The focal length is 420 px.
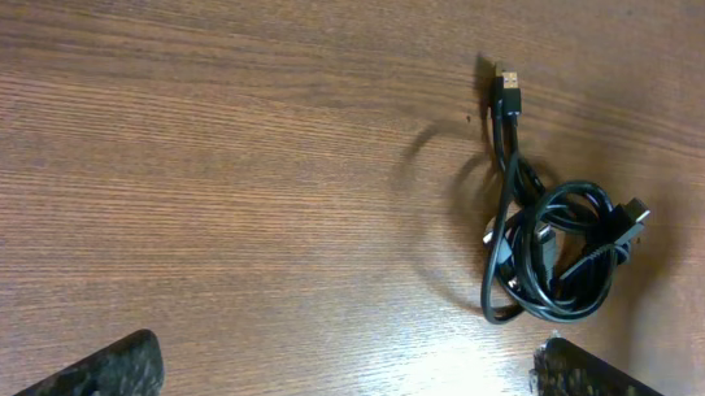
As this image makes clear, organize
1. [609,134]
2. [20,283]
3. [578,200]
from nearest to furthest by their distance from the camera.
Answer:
[20,283] → [578,200] → [609,134]

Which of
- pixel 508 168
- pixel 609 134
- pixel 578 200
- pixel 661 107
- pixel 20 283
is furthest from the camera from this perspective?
pixel 661 107

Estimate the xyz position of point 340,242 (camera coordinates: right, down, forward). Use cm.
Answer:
(-0.7, 2.7, 25.8)

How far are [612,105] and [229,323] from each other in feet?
1.179

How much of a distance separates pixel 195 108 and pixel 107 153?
0.163 feet

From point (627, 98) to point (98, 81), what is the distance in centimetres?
41.1

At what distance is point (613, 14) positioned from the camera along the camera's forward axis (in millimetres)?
377

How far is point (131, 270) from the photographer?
21.3cm

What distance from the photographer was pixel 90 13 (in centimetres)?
21.5

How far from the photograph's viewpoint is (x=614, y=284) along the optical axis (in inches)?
13.83

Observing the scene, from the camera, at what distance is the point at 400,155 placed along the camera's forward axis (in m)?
0.279

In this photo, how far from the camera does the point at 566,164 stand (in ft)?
1.113

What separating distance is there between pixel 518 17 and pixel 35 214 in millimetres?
343

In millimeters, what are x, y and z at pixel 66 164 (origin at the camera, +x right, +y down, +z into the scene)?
(-138, -16, 205)

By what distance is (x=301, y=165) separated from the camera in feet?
0.826

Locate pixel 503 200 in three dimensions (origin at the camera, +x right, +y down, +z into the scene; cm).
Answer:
(10.2, 0.2, 28.4)

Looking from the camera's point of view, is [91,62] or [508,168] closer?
[91,62]

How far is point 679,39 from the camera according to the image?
414mm

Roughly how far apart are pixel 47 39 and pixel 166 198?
0.306 ft

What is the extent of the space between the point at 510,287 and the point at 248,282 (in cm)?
17.5

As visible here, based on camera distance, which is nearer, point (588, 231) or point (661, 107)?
point (588, 231)

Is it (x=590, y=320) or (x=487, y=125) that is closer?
(x=487, y=125)

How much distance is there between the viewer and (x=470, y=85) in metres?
0.306
